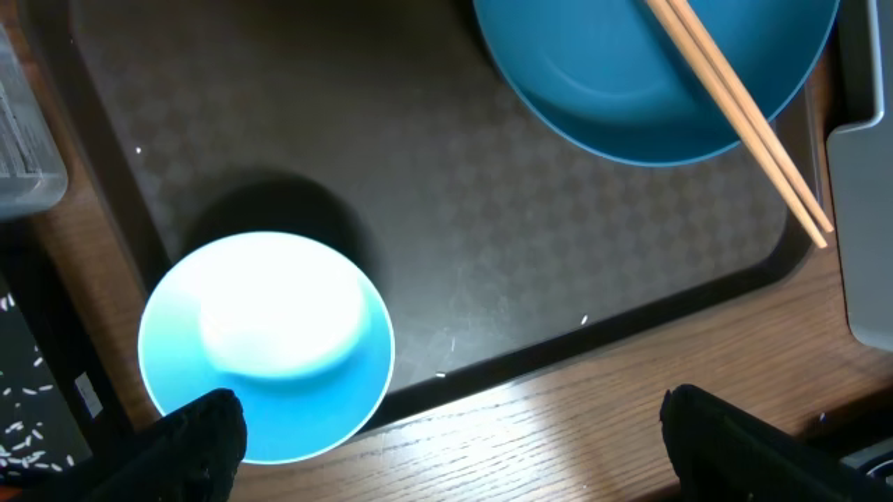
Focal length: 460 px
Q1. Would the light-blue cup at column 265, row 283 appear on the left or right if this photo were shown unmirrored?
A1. left

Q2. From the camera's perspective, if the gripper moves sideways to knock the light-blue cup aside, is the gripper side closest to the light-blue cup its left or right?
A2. left

